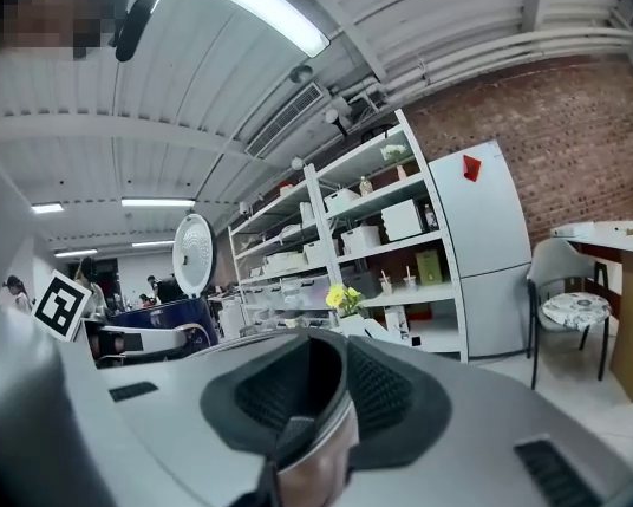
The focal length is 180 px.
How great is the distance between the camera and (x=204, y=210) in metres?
3.90

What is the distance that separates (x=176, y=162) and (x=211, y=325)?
2835 millimetres

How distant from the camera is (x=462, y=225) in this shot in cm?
94.9

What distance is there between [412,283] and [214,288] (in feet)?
18.38

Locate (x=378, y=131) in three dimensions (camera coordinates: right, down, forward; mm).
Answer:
(519, -1044, 1291)

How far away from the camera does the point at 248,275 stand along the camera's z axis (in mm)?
3188

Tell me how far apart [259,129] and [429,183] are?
2154 millimetres

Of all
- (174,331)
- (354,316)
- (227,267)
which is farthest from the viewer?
(227,267)

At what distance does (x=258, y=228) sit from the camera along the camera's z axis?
2.95 metres

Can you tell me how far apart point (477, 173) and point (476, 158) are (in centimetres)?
9.8

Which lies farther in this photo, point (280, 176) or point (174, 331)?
point (280, 176)

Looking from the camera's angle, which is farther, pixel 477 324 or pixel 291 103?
pixel 291 103

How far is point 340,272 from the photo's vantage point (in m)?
1.77

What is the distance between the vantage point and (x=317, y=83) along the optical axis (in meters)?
1.42

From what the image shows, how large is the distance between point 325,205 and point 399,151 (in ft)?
2.81

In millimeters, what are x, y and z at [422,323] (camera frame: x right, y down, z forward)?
(1017, 685, 1507)

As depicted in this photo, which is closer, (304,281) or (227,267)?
(304,281)

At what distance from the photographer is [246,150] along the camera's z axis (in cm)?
207.4

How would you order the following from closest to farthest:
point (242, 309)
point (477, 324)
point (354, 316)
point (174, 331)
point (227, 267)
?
point (174, 331)
point (354, 316)
point (477, 324)
point (242, 309)
point (227, 267)

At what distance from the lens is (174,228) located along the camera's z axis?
428.9 centimetres

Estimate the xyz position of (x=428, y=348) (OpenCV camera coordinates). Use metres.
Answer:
(0.846, 0.735, 1.135)

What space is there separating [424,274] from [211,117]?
2727mm

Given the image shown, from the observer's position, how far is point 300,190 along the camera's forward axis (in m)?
1.86
